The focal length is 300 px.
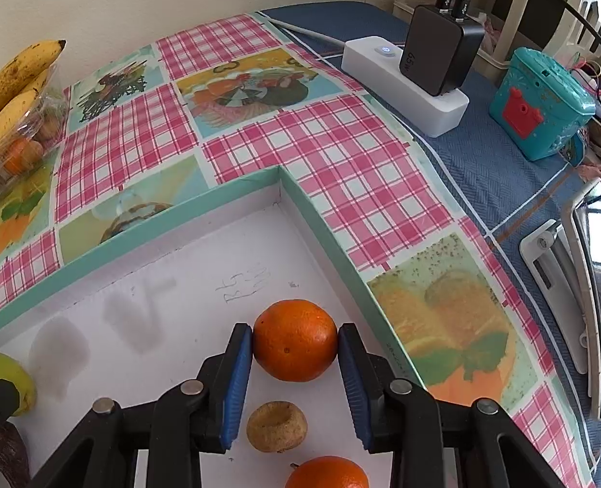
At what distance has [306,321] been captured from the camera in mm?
112

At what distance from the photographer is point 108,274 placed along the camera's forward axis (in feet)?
0.469

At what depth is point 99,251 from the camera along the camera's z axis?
129mm

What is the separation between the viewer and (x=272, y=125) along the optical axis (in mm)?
192

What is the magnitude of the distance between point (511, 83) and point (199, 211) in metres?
0.275

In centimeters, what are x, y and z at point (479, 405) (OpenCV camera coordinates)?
(5.2, 4.5, 6.4)

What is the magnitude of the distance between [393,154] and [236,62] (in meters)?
0.184

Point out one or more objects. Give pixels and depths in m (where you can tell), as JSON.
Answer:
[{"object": "tan fruit", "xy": [277, 426], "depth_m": 0.103}, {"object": "green fruit", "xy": [2, 373]}]

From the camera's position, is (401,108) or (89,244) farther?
(401,108)

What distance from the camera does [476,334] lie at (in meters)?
0.142

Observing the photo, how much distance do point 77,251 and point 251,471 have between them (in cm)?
16.8

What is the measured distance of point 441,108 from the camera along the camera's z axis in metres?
0.187

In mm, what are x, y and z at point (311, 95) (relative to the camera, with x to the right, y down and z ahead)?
(9, -114, 207)

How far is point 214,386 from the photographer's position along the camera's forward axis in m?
0.077

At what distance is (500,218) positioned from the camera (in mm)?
175

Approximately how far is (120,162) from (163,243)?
8.8cm

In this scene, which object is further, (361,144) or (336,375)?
(361,144)

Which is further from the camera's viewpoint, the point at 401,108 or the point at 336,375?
the point at 401,108
